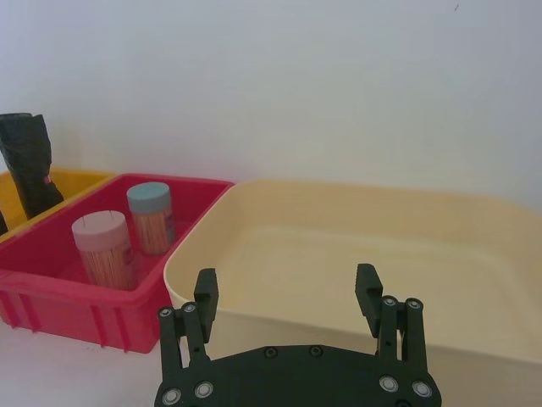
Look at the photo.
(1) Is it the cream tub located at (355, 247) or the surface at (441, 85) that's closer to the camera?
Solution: surface at (441, 85)
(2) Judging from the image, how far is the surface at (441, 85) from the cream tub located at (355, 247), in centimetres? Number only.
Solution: 22.1
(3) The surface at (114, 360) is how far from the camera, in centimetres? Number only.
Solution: 29.0
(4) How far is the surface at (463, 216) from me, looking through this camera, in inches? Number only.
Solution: 16.4
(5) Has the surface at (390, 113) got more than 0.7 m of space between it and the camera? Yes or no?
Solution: no
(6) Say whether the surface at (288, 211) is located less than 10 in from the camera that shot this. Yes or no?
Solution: no
